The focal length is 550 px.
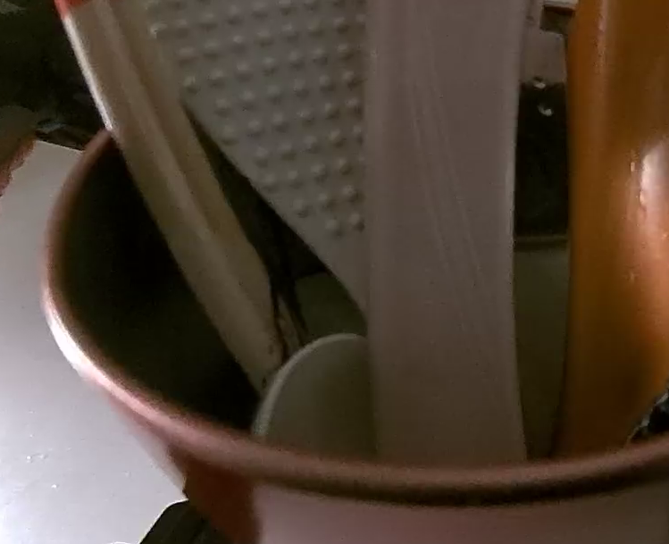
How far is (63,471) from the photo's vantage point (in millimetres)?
175

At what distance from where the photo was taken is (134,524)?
0.156 metres

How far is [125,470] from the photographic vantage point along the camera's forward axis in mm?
171

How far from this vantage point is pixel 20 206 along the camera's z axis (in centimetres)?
30.6

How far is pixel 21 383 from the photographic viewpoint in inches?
8.20

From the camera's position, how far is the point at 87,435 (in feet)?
0.605

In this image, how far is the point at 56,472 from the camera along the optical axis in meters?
0.174
